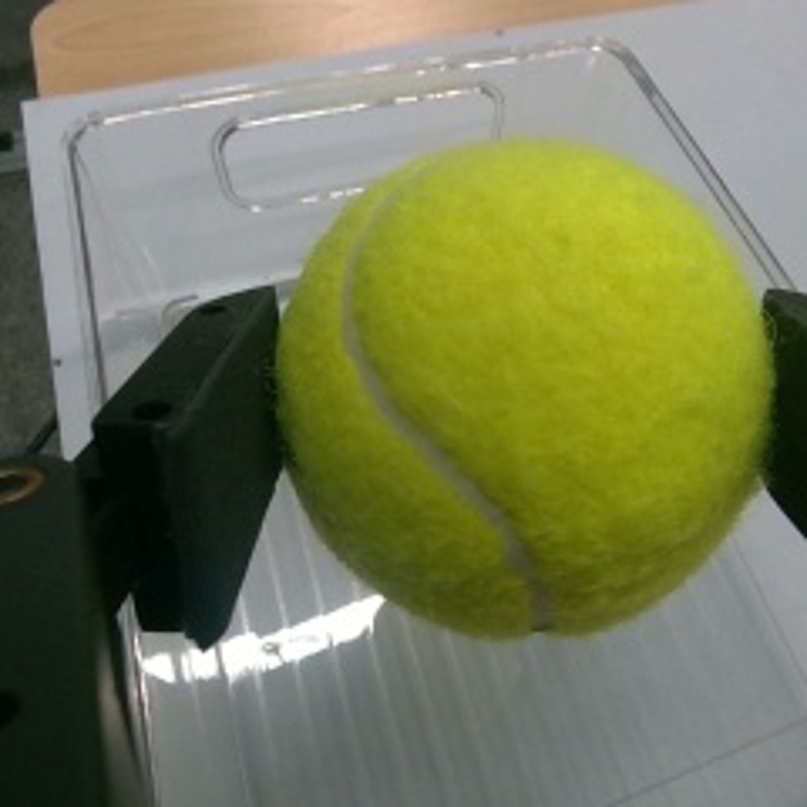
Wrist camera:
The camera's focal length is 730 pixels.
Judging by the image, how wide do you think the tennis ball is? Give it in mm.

approx. 66 mm

